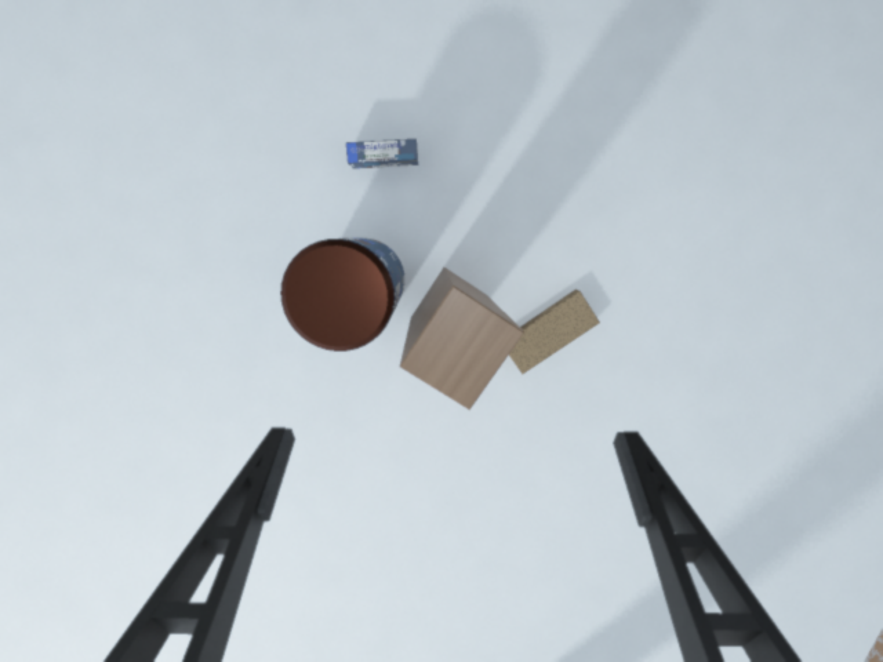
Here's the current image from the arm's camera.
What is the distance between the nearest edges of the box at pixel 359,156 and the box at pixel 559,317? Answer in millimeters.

156

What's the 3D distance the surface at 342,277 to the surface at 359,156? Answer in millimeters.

125

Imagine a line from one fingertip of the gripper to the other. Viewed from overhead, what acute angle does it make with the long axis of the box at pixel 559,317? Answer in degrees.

35

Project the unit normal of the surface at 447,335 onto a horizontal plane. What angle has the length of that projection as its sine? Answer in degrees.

0

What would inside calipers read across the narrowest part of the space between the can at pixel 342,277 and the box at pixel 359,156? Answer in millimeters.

54

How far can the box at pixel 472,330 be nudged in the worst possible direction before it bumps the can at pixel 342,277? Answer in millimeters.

16

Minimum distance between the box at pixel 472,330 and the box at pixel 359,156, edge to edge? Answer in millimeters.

82

